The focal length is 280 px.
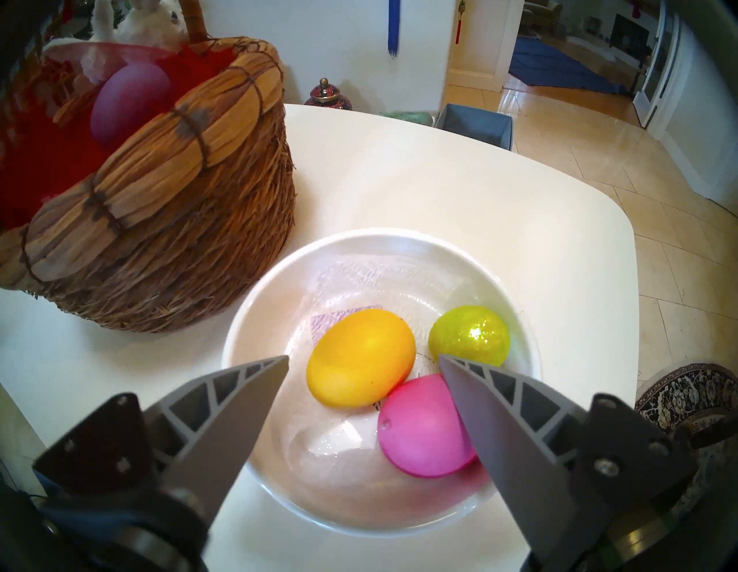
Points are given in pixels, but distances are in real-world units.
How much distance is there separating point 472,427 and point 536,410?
0.077 feet

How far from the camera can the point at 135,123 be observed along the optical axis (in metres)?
0.115

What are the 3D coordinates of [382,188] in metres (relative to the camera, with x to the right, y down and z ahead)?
(0.017, -0.087, 0.256)

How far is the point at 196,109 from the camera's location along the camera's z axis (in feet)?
0.329

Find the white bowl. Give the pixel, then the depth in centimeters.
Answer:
(280,288), 14.7 centimeters

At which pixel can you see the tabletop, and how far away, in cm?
(439,167), 27.2 cm

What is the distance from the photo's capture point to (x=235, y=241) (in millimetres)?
157

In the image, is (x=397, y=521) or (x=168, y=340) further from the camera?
(x=168, y=340)

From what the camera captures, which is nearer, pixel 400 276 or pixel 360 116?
pixel 400 276

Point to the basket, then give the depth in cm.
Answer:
[167,255], 12.3 cm

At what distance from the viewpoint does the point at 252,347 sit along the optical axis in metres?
0.134

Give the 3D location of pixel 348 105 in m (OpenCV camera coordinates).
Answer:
(-0.067, -0.780, 1.169)

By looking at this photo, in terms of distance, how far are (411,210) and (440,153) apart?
9.6cm

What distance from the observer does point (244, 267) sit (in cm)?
17.8

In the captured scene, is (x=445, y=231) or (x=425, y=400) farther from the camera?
(x=445, y=231)

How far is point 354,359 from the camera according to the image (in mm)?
120

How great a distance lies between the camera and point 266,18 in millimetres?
969

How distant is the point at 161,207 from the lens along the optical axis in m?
0.103

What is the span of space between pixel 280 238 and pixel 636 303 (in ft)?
0.923

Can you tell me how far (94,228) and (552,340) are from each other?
244mm
